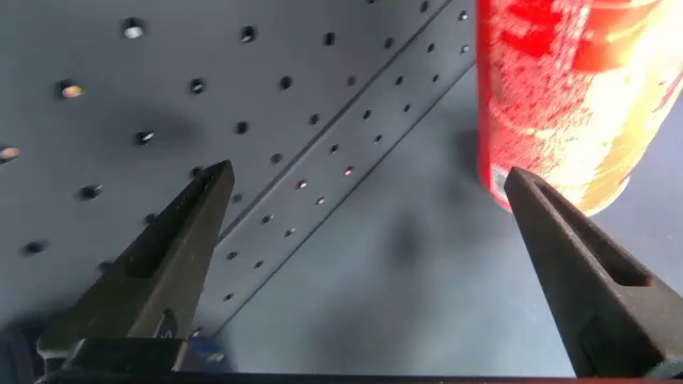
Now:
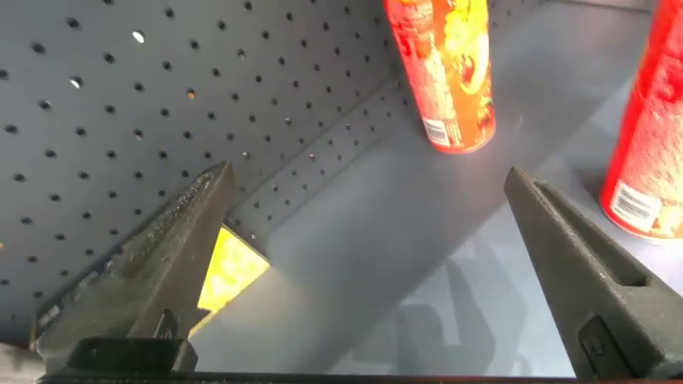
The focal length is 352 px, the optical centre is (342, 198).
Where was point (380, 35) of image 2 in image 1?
out of view
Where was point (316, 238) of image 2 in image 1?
[322, 340]
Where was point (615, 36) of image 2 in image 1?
out of view
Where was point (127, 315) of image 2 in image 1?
on the gripper
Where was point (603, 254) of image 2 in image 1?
on the gripper
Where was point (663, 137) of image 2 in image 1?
out of view
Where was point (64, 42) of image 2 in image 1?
out of view
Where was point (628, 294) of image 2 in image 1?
on the gripper
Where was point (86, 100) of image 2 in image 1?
out of view
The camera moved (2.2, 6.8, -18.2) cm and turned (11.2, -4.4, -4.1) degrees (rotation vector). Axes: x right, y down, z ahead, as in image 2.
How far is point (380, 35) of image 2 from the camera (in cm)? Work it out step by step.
Match in image 1: out of view, so can't triangulate
Estimated depth ≈ 33.4 cm
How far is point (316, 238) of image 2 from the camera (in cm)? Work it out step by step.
Match in image 1: (322, 340)
Lens distortion: small
Corrected for the turn = (322, 340) rotated by (-11.2, 4.4, 4.1) degrees = (335, 426)
Parallax in y = 426 - 238 = 188 px
Pixels from centre = 426 - 198 = 228 px
Depth = (focal length * move down - pixels from centre * move ahead) / parallax = (352 * 6.8 - 228 * (-18.2)) / 188 = (2393.6 - (-4149.6)) / 188 = 6543.2 / 188 = 34.8 cm
